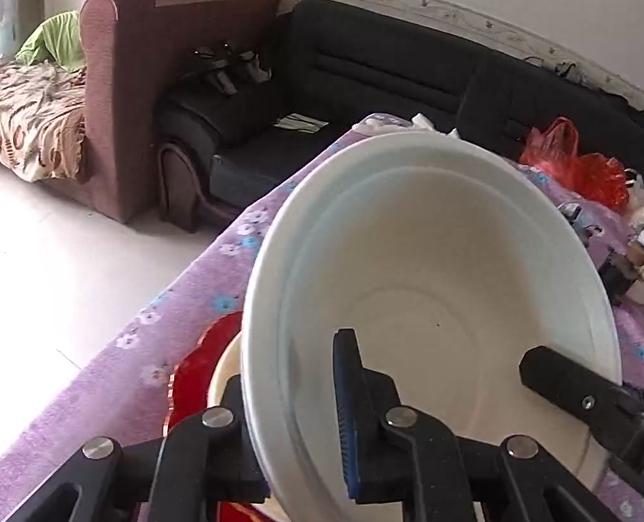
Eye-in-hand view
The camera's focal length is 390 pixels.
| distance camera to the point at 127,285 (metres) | 1.25 |
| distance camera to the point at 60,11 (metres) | 1.99 |
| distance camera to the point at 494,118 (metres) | 1.30 |
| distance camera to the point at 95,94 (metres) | 1.05 |
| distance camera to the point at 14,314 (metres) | 1.04 |
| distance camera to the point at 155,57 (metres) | 1.07 |
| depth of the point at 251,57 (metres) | 1.35 |
